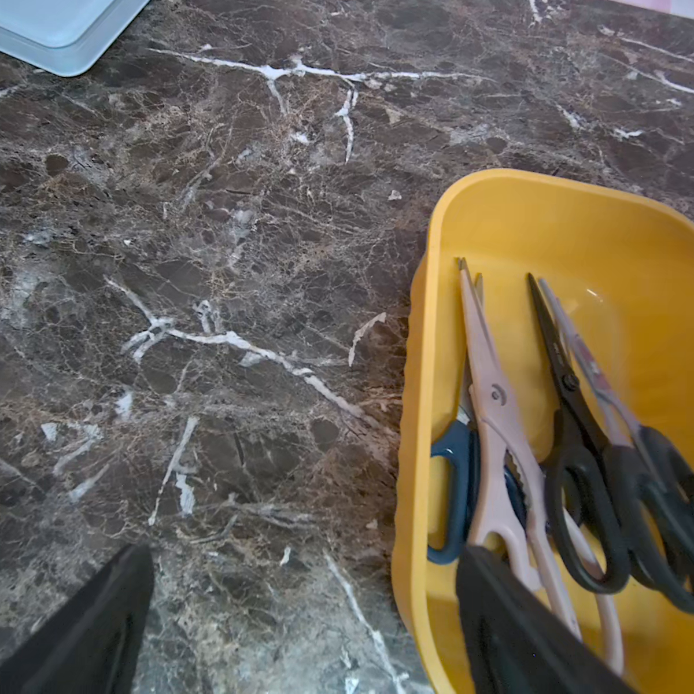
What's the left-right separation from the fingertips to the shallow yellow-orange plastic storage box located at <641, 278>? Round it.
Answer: right by 20 cm
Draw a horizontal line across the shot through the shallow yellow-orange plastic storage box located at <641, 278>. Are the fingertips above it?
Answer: no
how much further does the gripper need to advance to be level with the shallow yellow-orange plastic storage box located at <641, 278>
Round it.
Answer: 16 cm
